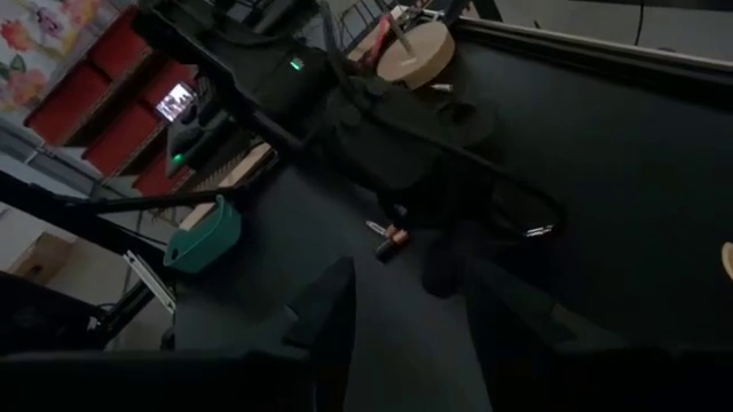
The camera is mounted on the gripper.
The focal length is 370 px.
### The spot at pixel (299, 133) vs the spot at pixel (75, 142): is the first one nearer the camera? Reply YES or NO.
YES

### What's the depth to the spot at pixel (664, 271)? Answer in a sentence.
The camera's distance to the spot at pixel (664, 271) comes out to 284 mm.

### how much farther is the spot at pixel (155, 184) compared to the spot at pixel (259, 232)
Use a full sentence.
The spot at pixel (155, 184) is more remote from the camera than the spot at pixel (259, 232) by 1984 mm.

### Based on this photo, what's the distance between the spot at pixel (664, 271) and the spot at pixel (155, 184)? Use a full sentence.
In the real scene, the spot at pixel (664, 271) and the spot at pixel (155, 184) are separated by 2964 mm, point to point.

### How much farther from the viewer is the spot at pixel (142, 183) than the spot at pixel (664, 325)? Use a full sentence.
The front-to-back separation from the spot at pixel (664, 325) back to the spot at pixel (142, 183) is 2362 mm.

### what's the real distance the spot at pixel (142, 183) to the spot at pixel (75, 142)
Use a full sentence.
The estimated distance from the spot at pixel (75, 142) to the spot at pixel (142, 183) is 465 mm.

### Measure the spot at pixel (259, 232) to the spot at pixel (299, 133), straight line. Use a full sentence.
From the spot at pixel (259, 232) to the spot at pixel (299, 133) it is 422 mm.

